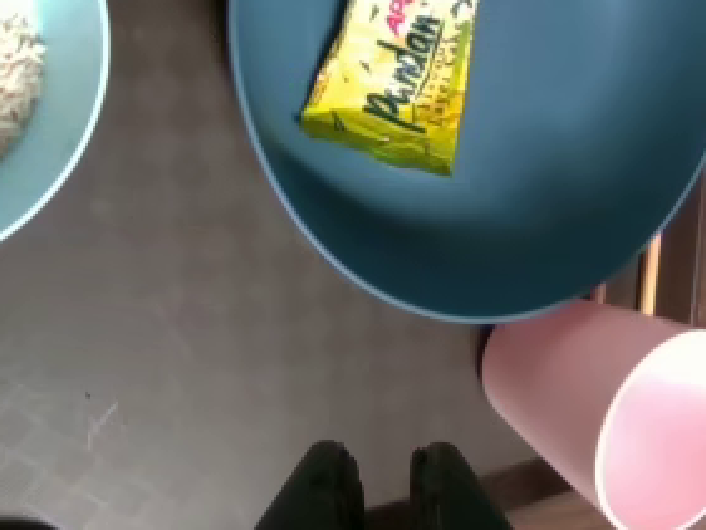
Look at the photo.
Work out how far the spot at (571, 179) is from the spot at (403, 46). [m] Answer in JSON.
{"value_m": 0.092}
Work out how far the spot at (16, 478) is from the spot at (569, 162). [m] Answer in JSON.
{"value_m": 0.230}
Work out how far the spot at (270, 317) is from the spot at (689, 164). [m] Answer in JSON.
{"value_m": 0.167}
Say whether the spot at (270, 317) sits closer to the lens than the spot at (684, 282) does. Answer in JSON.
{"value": true}
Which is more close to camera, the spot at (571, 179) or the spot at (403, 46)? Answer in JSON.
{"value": "spot at (403, 46)"}
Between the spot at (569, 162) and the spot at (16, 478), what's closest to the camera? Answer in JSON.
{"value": "spot at (16, 478)"}
